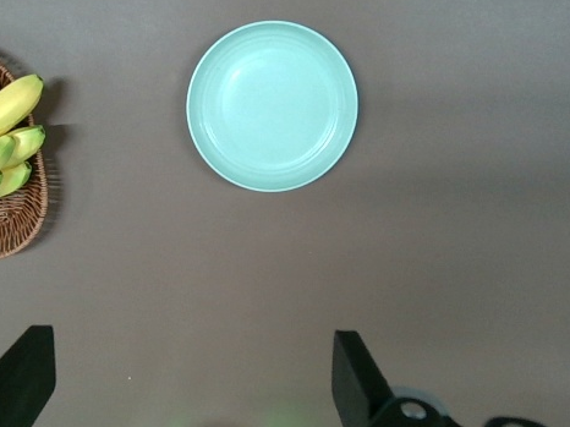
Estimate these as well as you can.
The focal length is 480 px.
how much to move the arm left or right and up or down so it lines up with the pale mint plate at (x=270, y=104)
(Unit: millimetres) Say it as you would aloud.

sixty-six millimetres to the right; one hundred fourteen millimetres up

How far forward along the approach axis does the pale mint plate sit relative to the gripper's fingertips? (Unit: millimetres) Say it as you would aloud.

four hundred eighteen millimetres

